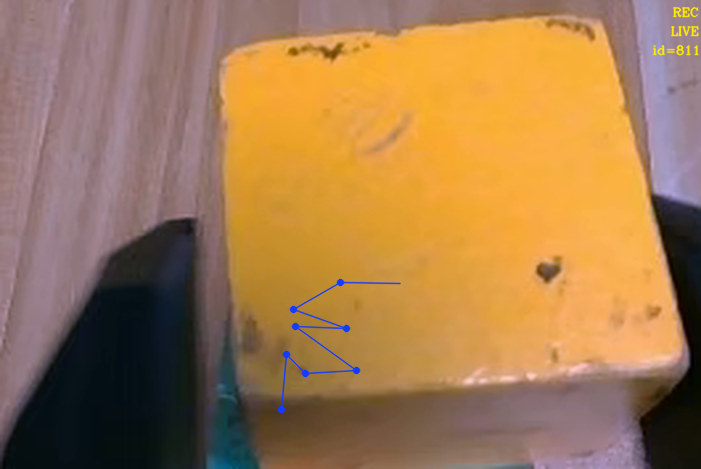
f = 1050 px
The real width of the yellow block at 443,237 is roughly 41 mm.
